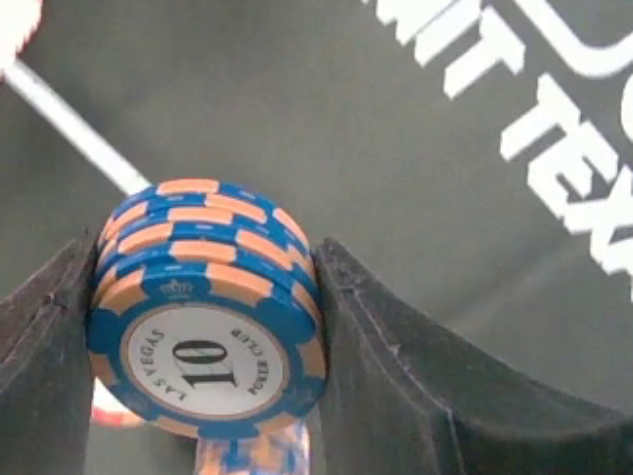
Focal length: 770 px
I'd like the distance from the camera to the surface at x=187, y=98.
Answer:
Close to 22.9 cm.
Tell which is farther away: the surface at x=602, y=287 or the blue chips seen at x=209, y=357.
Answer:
The surface at x=602, y=287 is further away.
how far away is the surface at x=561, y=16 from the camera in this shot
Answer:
It's about 22.1 cm away.
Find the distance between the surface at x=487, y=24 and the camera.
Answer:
Looks like 22.1 cm.
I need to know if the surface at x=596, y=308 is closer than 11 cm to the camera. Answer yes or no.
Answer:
no
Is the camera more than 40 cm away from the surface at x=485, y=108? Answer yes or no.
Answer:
no
